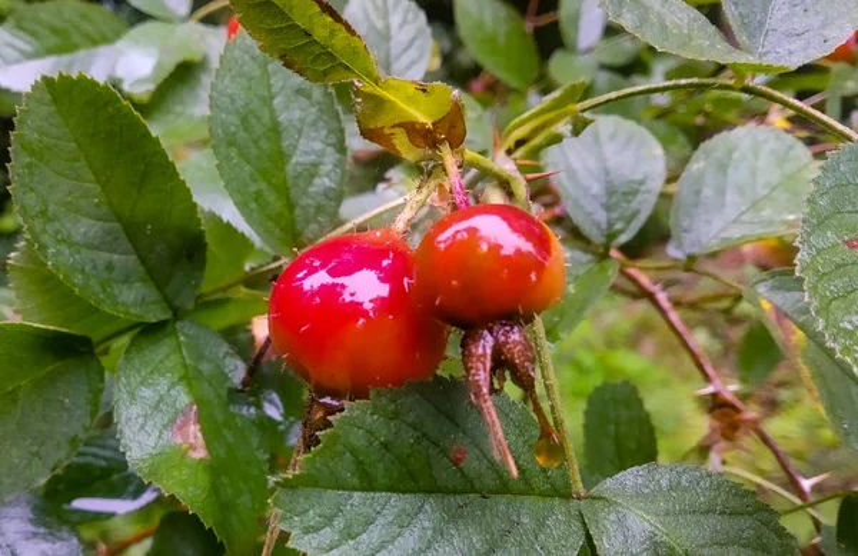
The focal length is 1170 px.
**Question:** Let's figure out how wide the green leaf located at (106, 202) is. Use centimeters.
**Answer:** 1.9 cm.

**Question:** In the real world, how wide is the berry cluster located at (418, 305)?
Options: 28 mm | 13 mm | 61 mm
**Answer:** 28 mm

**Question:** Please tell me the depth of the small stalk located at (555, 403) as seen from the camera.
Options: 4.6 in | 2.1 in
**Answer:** 4.6 in

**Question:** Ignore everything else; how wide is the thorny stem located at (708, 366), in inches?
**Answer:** 0.1 in.

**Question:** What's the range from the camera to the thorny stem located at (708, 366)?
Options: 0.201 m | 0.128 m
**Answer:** 0.201 m

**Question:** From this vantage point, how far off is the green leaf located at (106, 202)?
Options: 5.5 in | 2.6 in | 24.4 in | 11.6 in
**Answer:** 5.5 in

